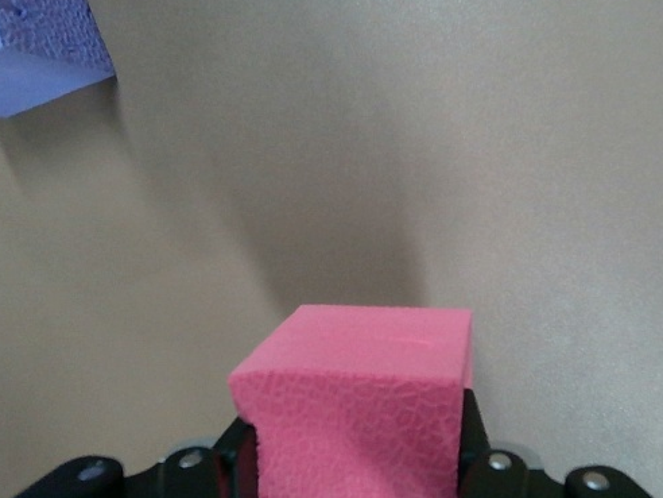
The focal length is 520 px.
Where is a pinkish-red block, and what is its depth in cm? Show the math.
Position in the image: (349, 393)
Edge pixels: (256, 428), (460, 428)
Size in the image = 460 − 256 = 204 px
Real size ≈ 5.1 cm
Distance from the camera = focal length × real size / size in the image = 520 × 5.1 / 204 = 13.0 cm
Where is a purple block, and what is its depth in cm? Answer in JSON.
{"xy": [33, 45], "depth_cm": 19.5}
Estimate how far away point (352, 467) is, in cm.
12.7
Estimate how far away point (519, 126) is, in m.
0.224
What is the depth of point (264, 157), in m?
0.238
